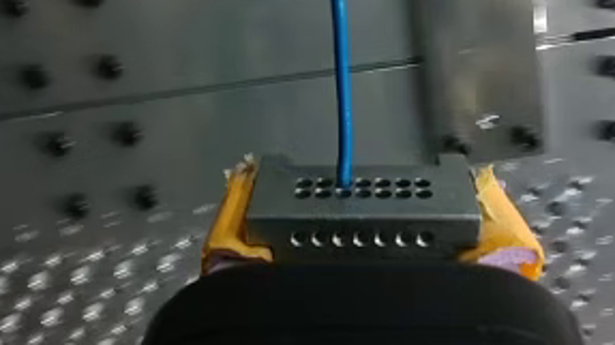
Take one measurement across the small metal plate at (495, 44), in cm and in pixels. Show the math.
Real size ≈ 4.6 cm
Edges: (424, 50), (535, 42)
Size in the image = sqrt((535 - 424)^2 + (50 - 42)^2) = 111 px
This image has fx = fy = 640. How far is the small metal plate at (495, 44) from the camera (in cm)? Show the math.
Distance from the camera = focal length * real size / size in the image = 640 * 4.6 / 111 = 26.5 cm
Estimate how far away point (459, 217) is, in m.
0.112
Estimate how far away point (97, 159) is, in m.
0.280
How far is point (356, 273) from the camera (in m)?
0.082
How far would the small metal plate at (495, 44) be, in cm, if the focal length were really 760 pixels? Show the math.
Distance from the camera = focal length * real size / size in the image = 760 * 4.6 / 111 = 31.5 cm
